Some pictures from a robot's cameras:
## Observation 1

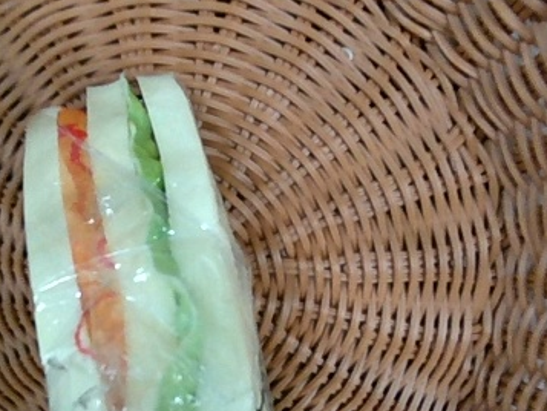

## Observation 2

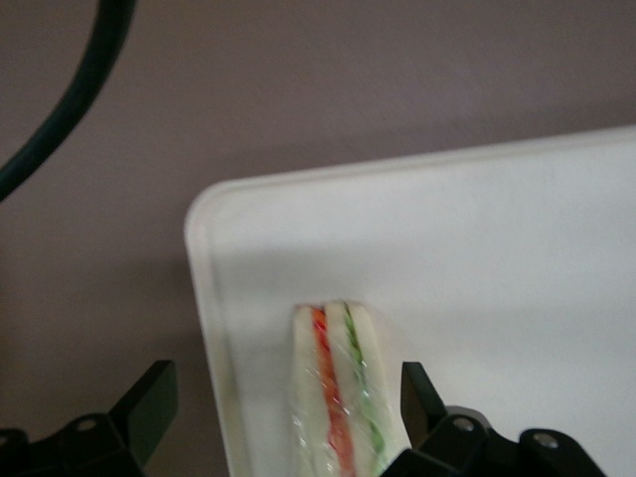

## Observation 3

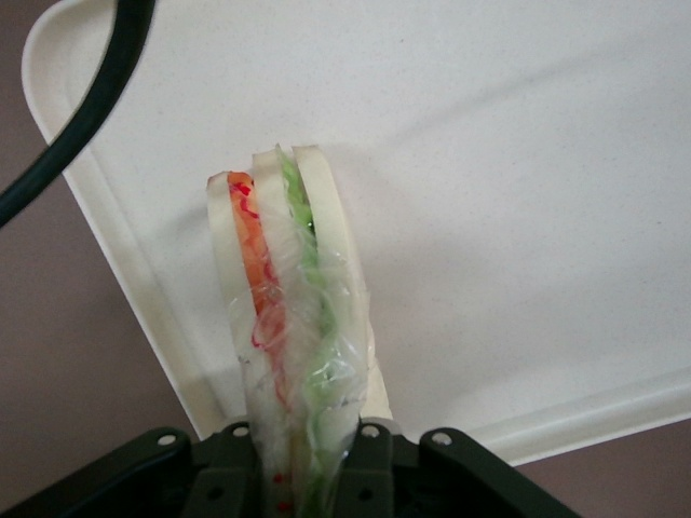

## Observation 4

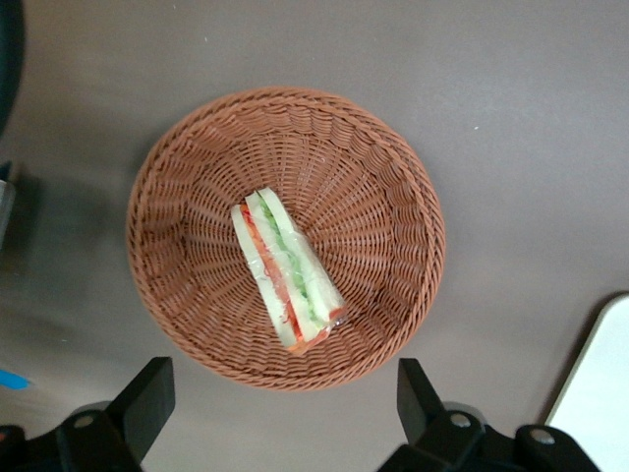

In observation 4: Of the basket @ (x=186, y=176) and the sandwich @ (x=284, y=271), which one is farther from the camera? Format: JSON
{"result": "basket"}
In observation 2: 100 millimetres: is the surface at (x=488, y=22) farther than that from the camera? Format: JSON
{"result": true}
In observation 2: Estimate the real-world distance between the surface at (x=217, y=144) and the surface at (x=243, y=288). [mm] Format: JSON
{"result_mm": 97}
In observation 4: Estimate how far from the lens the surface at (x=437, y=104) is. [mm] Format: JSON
{"result_mm": 355}
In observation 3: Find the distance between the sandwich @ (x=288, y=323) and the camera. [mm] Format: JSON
{"result_mm": 131}
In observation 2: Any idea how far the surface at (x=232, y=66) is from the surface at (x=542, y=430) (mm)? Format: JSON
{"result_mm": 243}
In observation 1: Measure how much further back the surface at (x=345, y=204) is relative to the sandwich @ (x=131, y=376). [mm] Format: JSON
{"result_mm": 78}
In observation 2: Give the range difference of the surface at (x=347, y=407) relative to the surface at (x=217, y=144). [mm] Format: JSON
{"result_mm": -47}
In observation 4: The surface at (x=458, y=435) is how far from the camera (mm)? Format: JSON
{"result_mm": 98}
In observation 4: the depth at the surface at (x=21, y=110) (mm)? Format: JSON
{"result_mm": 374}
